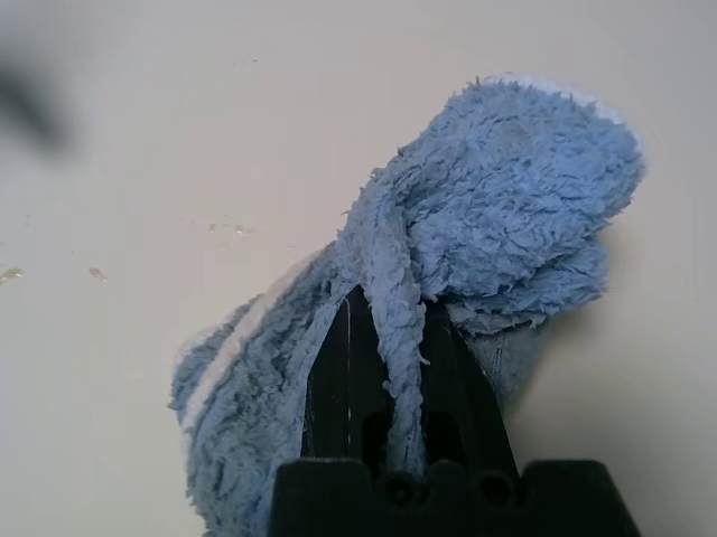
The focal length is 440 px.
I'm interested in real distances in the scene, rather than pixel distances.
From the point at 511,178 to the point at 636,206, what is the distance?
95 mm

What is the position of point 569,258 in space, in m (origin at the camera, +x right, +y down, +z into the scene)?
(0.056, -0.002, 0.112)

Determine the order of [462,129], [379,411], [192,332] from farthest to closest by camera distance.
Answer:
[192,332] > [462,129] > [379,411]

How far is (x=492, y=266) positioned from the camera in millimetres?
107

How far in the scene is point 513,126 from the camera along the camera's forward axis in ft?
0.35

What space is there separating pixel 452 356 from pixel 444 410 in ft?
0.04

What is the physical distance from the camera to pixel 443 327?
9.7cm

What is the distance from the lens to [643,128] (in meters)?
0.18

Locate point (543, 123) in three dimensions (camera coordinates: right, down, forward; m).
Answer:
(0.046, -0.035, 0.105)

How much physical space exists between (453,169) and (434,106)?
105 mm

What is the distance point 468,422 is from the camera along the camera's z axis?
0.08 meters

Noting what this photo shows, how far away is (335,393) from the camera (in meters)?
0.08

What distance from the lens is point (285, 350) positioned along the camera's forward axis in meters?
0.12

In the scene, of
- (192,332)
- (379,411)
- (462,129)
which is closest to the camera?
(379,411)

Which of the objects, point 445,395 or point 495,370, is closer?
point 445,395

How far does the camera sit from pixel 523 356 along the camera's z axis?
12.6 centimetres

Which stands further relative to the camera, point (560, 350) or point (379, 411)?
point (560, 350)

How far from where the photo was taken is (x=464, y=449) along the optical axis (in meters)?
0.07

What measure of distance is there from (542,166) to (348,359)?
0.209ft

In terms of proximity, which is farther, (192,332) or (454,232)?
(192,332)

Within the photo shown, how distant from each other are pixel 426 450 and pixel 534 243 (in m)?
0.05

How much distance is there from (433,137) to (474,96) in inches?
0.57

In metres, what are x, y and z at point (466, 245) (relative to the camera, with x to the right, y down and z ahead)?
(0.028, -0.005, 0.107)
